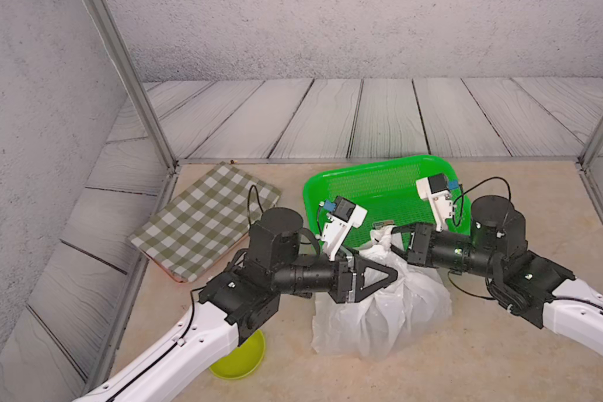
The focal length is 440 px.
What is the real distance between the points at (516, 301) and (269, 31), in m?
0.769
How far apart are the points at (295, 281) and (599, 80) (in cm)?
91.6
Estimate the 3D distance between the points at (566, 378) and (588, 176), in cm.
63.1
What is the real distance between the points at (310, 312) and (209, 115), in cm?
60.9
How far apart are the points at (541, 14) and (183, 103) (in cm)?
87.8
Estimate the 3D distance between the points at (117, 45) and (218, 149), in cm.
37.1
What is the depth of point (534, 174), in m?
1.218
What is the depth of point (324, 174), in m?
1.079
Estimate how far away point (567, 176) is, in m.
1.221
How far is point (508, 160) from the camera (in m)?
1.248
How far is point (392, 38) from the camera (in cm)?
100.5
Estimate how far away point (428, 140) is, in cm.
123.2
